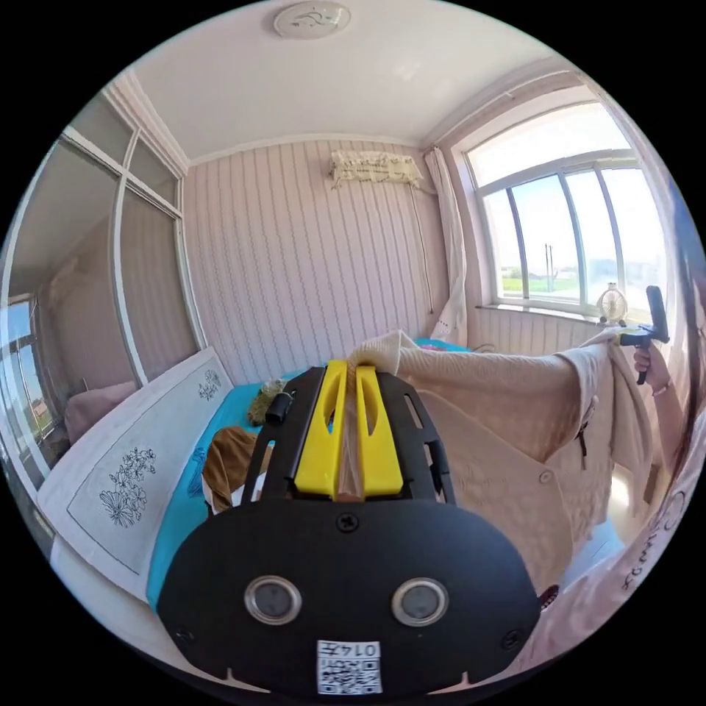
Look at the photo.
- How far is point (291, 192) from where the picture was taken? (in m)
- Maybe 1.623 m.
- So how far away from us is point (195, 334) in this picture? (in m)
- Roughly 1.678 m.
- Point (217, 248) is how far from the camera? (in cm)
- 162.6 cm, roughly.
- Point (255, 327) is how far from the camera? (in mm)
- Estimated at 1988 mm.
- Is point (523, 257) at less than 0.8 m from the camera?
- No.
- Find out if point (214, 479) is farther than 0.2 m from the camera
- Yes.
